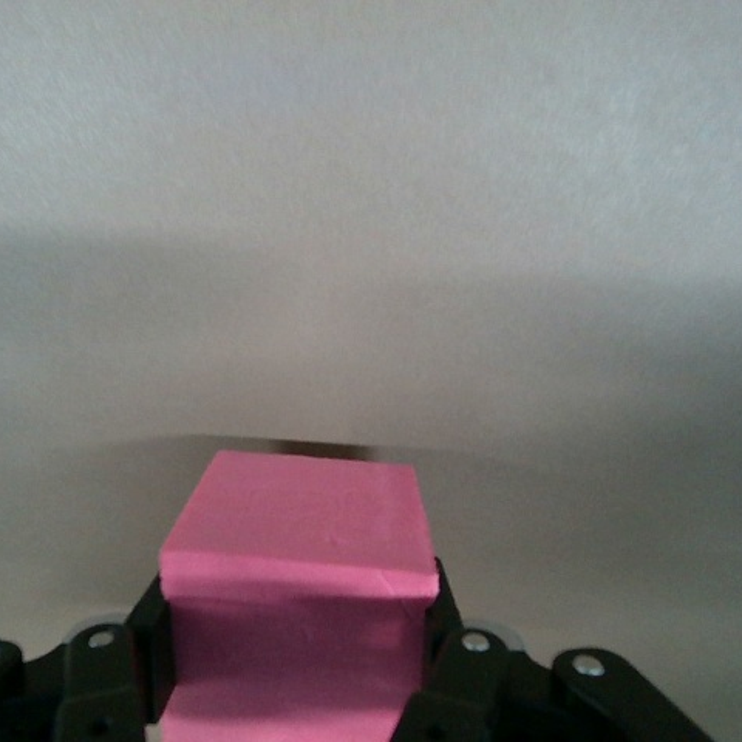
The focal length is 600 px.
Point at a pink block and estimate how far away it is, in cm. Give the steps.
Position in the image: (297, 568)
Endpoints: (166, 596), (435, 596)
Size in pixels = 435 − 166 = 269 px
Physical size ≈ 6.0 cm
Depth = focal length × physical size ÷ size in pixels = 600 × 6.0 ÷ 269 = 13.4 cm
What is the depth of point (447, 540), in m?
0.216
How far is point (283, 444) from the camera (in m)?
0.205
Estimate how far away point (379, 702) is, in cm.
13.7
